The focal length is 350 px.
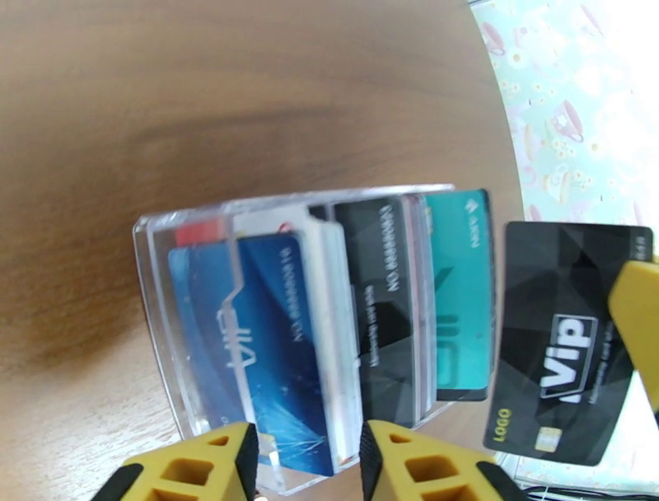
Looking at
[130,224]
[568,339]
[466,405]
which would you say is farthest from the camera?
[466,405]

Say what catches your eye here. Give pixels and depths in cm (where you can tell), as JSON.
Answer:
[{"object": "credit cards", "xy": [386, 306], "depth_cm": 10.8}, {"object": "clear rack", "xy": [157, 272]}]

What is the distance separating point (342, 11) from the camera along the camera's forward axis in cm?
18.1

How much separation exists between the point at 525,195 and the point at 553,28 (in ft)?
0.984

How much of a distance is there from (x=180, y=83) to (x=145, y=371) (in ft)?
0.375

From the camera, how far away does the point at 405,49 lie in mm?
226

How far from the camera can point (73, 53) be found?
89mm

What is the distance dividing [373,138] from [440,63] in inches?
5.92

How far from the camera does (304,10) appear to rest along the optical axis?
161 mm

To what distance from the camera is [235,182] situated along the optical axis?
5.47 inches

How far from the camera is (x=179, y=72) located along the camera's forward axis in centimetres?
12.0

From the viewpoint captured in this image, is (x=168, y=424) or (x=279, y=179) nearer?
(x=168, y=424)

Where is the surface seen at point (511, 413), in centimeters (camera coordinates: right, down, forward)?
(7.2, 5.6, 10.1)

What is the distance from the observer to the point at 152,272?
4.56 inches

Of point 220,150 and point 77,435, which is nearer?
point 77,435

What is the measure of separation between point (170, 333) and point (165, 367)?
1.4 cm

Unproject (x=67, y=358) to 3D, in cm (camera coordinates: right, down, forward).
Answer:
(-8.7, 3.5, 9.5)

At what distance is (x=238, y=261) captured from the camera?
9.8 cm
